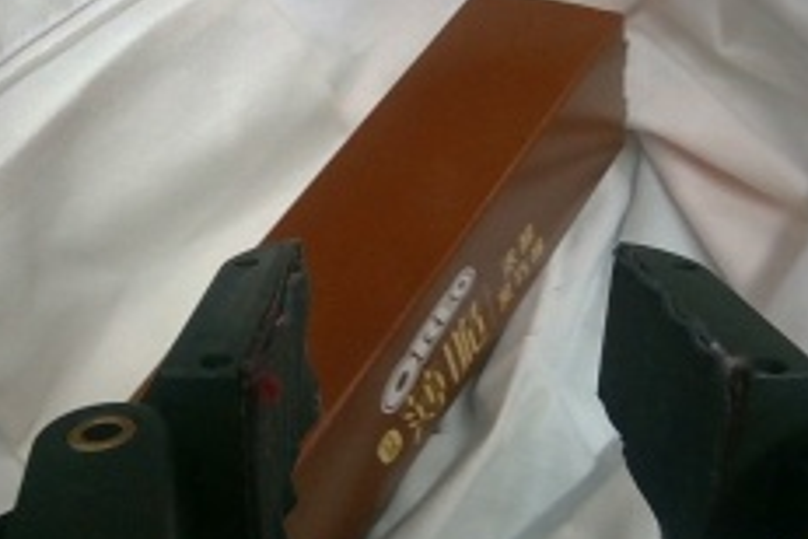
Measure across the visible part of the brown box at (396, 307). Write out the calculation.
Actual span ≈ 6.9 cm
Endpoints: (275, 228), (479, 362)
Apparent span = √((479 − 275)² + (362 − 228)²) = 244 px
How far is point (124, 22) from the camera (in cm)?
23.1
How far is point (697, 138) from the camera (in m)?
0.24
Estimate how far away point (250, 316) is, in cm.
8.7
